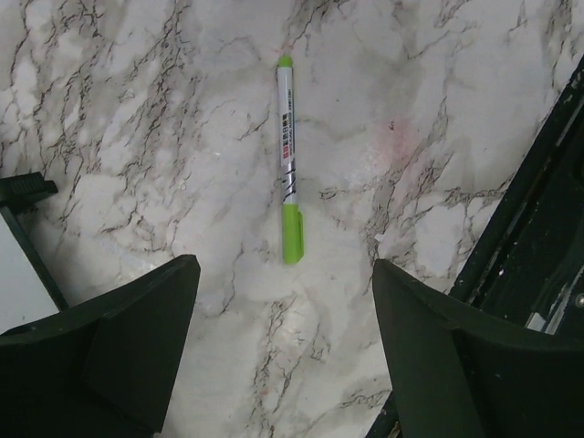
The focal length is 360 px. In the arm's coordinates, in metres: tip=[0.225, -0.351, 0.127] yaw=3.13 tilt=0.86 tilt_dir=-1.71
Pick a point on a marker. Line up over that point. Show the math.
Marker: pixel (293, 241)
Going straight down, the gripper lands at: (265, 245)
Offset right in the picture ≈ 0.019 m
Offset up in the picture ≈ 0.003 m
Picture right, in the arm's axes = (cos(yaw), sin(yaw)) = (cos(3.13), sin(3.13)) = (-1.000, 0.012)
Picture up, in the arm's axes = (-sin(yaw), cos(yaw)) = (-0.012, -1.000)
Move = offset right * picture right + offset up * picture up = 0.019 * (-1.000, 0.012) + 0.003 * (-0.012, -1.000) = (-0.019, -0.003) m
New position = tip + move = (0.225, -0.351) + (-0.019, -0.003) = (0.206, -0.354) m
Distance to move = sqrt((-0.019)^2 + (-0.003)^2) = 0.019 m
Already lined up (within 0.02 m)? 0.019 < 0.02, so yes
